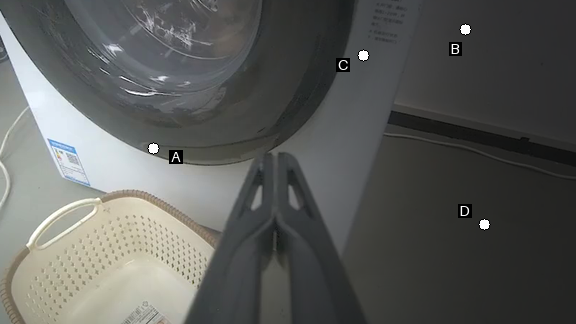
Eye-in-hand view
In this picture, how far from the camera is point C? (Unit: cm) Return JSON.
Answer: {"estimate_cm": 37.0}
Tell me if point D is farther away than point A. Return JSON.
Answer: {"estimate": true}
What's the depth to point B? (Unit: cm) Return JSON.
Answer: {"estimate_cm": 81.8}
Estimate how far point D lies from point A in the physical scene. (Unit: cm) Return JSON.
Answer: {"estimate_cm": 70.5}
